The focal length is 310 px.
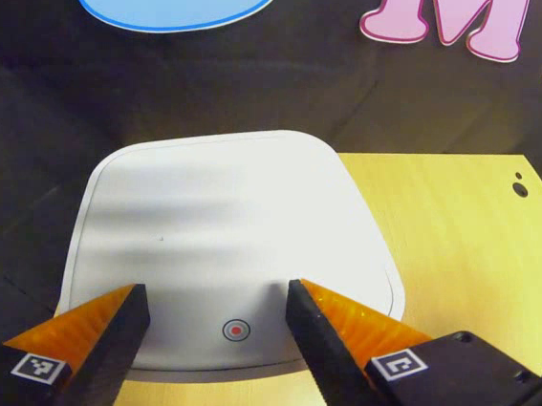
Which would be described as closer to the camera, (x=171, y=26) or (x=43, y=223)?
(x=171, y=26)

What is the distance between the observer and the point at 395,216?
60.1 centimetres

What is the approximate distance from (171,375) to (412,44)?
54.7 cm

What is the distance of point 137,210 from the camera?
21.2 centimetres

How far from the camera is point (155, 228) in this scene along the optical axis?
0.203 metres

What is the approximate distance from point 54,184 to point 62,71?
14.22 inches

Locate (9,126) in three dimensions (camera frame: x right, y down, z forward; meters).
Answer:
(-0.497, -0.153, 0.410)

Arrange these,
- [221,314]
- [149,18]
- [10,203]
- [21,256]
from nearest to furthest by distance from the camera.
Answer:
[221,314] < [149,18] < [10,203] < [21,256]

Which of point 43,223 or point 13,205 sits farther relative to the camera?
point 43,223

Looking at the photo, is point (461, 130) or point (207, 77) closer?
point (207, 77)

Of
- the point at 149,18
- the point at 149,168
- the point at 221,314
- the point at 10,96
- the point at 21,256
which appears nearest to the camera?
the point at 221,314

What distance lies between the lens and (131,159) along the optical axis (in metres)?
0.248

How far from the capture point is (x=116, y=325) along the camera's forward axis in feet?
0.350

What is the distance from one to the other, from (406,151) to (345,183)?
1.698 ft

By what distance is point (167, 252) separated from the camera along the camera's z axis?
0.627 ft

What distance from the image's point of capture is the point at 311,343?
0.121 metres

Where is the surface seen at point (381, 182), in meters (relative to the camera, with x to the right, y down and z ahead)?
(0.250, -0.044, 0.655)

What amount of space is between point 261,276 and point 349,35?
401mm

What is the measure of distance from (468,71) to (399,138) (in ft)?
0.768

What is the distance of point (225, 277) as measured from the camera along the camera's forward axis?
18.3 centimetres

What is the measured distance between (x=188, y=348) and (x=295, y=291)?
2.78 inches

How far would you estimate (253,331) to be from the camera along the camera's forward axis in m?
0.163

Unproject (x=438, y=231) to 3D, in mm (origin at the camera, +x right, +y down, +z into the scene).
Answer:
(356, 78, 579)
